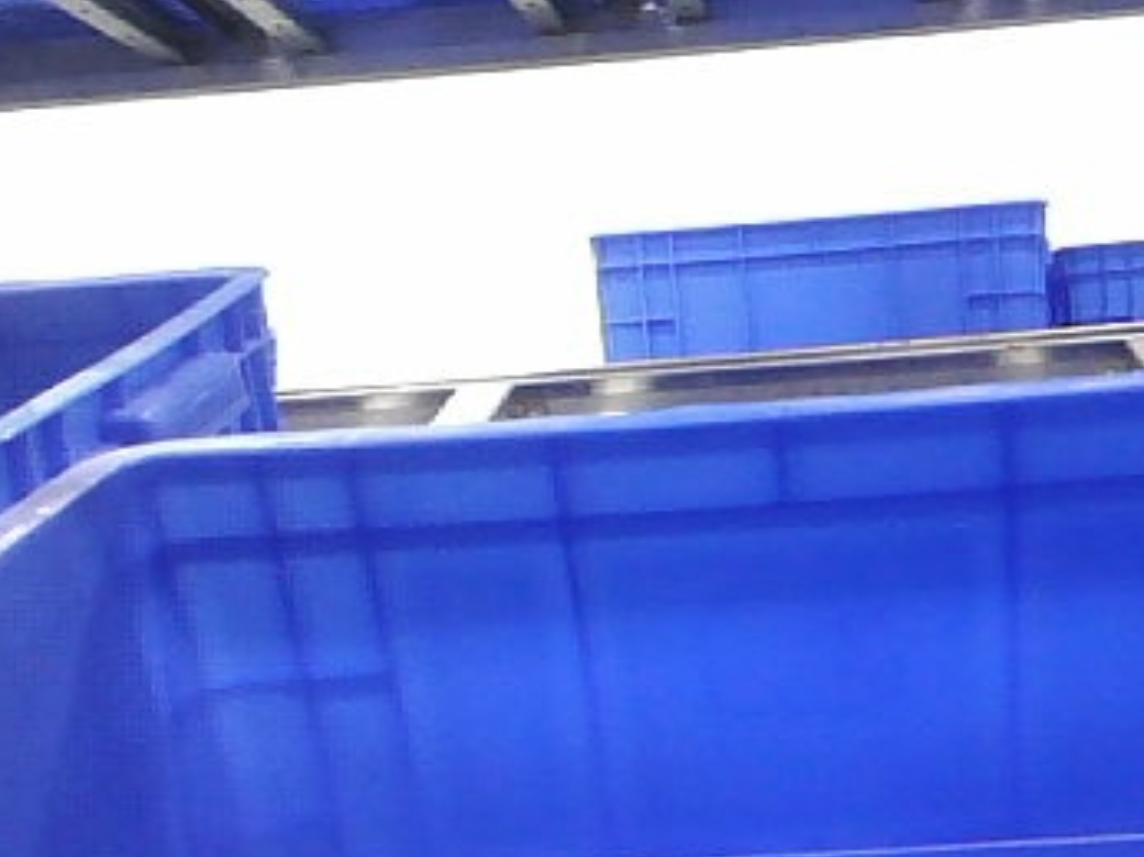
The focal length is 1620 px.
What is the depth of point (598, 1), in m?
2.123
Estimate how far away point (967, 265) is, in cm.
155.8
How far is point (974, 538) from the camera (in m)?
0.508
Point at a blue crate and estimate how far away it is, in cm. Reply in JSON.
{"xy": [944, 271], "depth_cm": 155.7}
